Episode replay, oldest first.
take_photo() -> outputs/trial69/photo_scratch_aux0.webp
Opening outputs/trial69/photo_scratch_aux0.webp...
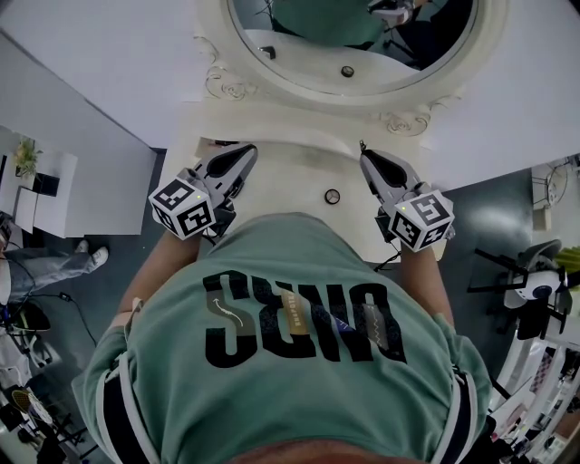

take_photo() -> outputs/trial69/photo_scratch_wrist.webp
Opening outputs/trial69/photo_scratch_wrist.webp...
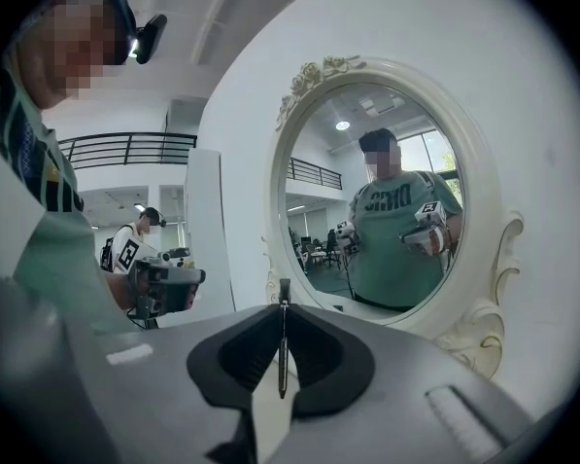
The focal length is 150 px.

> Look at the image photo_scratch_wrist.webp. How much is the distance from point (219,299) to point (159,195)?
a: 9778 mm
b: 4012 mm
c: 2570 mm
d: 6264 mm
c: 2570 mm
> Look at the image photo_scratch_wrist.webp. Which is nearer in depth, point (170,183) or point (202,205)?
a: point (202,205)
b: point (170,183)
a: point (202,205)
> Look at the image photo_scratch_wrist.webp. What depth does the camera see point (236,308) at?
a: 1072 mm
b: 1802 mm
a: 1072 mm
